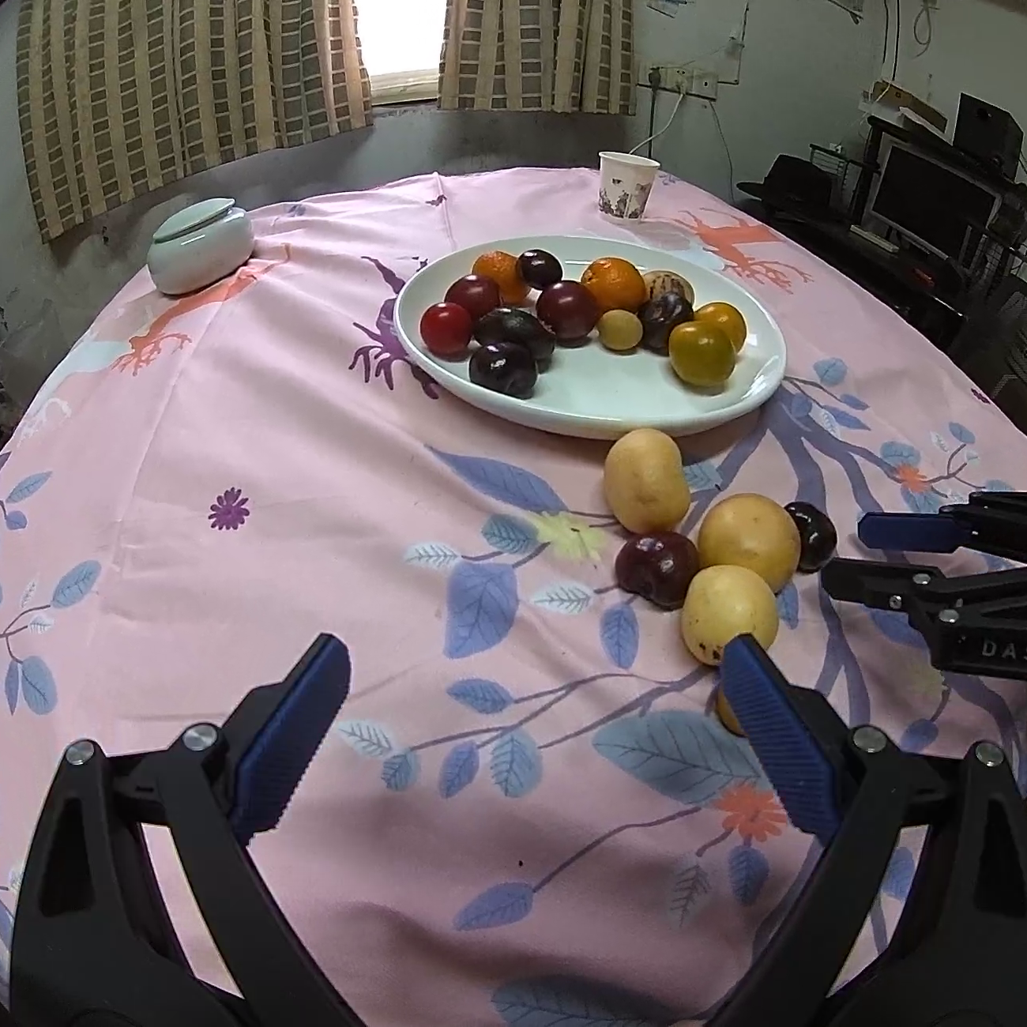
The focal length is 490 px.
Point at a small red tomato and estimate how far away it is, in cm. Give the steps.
Location: (445, 326)
Opposite edges: (419, 331), (471, 331)
Apparent size = 471 - 419 = 52 px
Physical size ≈ 3.0 cm
Depth = focal length × physical size / apparent size = 490 × 3.0 / 52 = 28.3 cm
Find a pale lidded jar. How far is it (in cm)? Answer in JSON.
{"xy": [200, 246], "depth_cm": 38.0}
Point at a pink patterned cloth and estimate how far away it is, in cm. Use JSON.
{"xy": [218, 443], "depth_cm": 24.5}
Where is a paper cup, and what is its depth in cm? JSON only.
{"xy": [626, 184], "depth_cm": 45.8}
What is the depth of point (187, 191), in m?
0.771
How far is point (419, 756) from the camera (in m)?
0.147
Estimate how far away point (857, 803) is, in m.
0.050
